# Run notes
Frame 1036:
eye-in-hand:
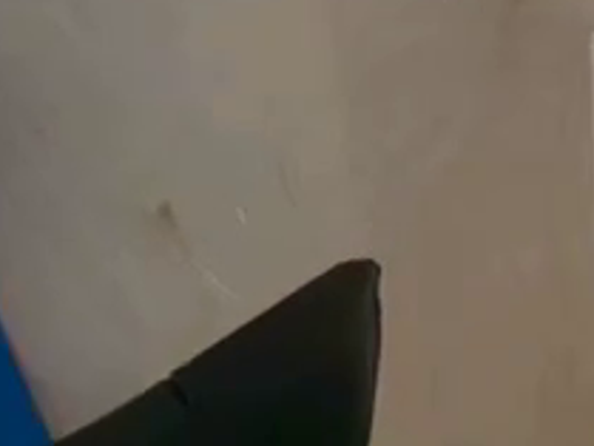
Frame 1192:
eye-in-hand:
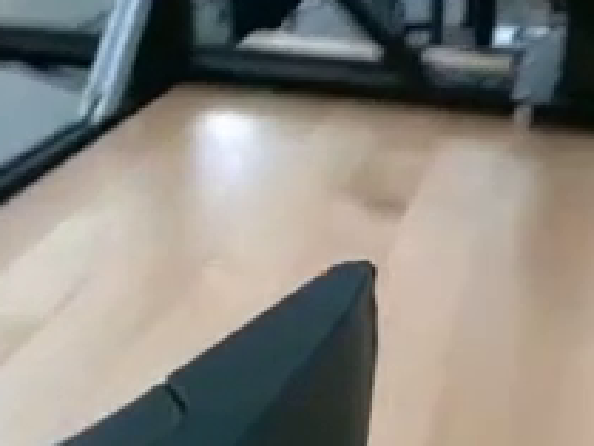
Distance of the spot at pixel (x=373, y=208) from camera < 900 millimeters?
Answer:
Yes
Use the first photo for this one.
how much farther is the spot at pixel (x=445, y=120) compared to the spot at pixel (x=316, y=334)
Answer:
107 millimeters
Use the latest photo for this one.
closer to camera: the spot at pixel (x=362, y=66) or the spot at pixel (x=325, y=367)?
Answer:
The spot at pixel (x=325, y=367)
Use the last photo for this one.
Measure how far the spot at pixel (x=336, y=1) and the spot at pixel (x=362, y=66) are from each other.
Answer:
61 millimeters
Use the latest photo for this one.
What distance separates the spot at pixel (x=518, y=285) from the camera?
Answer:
482 millimeters
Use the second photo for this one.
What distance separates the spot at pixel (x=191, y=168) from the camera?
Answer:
626 millimeters
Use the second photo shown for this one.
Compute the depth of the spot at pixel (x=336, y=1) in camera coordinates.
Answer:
760 millimeters
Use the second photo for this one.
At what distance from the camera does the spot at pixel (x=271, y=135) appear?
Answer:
683 millimeters
